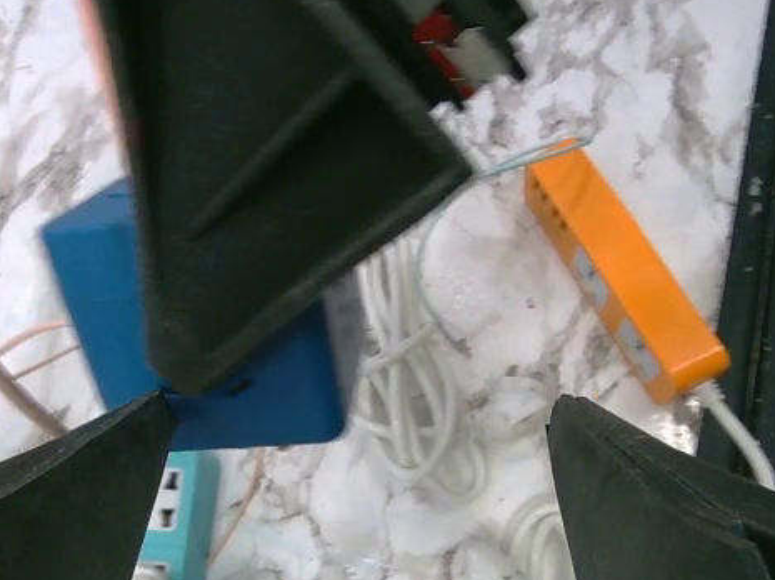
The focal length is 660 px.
After giving the photo a quarter turn to the right, is the gripper above or below the orange power strip?
above
To list the blue cube socket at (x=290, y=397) ahead of the orange power strip when naming things across the image from one edge to the other, which edge, left or right, do you begin at?
left
If a depth image from this camera shows near things brighter, would the orange power strip appear darker than the blue cube socket?
yes
Does the orange power strip miss out on being the less distant of it and the blue cube socket from the lens?
yes
